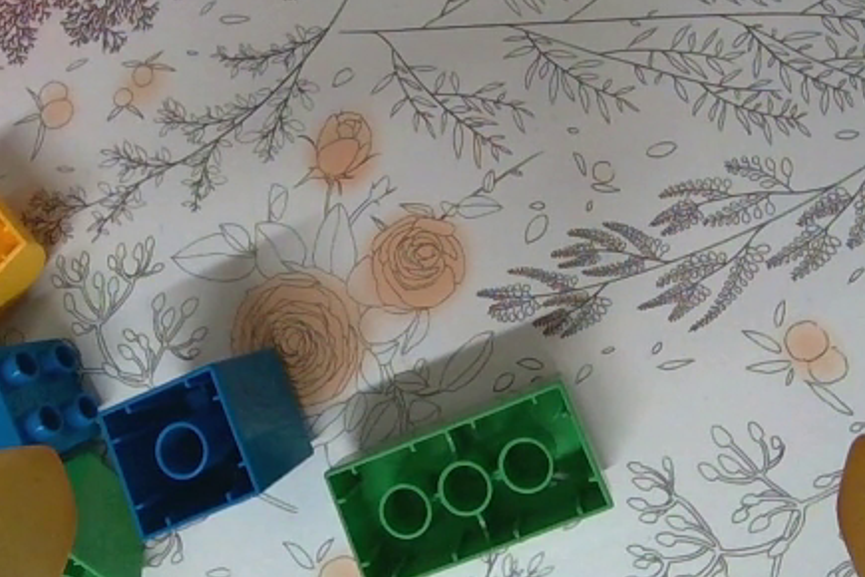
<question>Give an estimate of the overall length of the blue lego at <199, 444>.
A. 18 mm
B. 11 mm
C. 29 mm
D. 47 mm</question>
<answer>D.</answer>
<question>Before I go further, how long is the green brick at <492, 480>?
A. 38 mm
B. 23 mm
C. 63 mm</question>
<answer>C.</answer>
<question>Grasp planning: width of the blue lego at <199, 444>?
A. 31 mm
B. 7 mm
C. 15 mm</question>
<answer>A.</answer>
